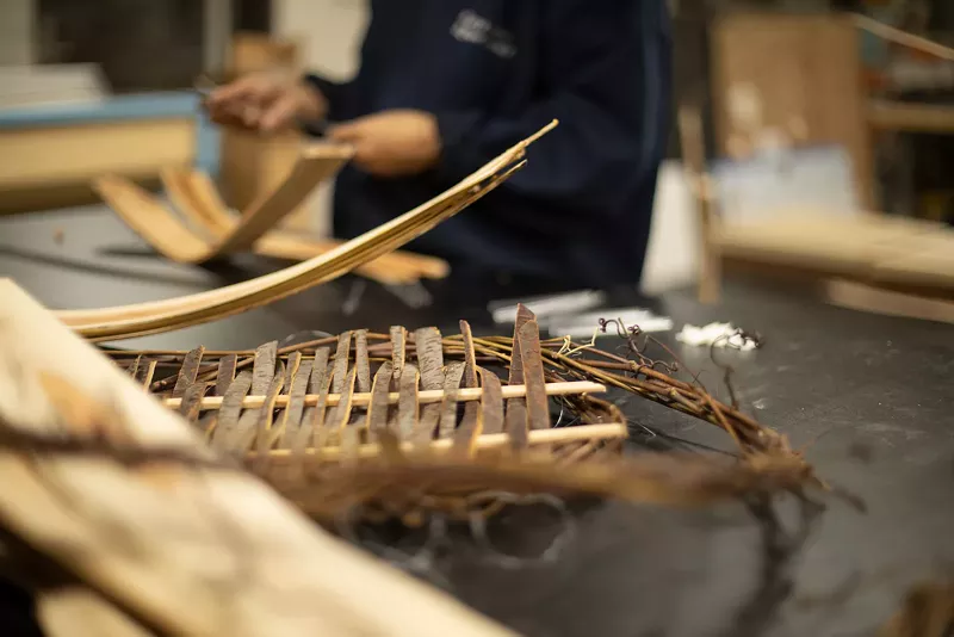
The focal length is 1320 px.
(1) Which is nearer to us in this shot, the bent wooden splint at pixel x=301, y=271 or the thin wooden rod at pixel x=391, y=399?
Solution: I'd say the thin wooden rod.
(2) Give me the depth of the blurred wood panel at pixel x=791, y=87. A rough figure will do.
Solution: I'd estimate 3.3 m.
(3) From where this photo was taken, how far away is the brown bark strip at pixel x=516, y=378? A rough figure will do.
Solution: Roughly 1.0 m from the viewpoint.
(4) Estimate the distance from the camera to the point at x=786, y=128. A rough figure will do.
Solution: Maybe 3.3 m.
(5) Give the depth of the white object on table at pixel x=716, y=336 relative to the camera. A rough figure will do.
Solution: 1.2 m from the camera.
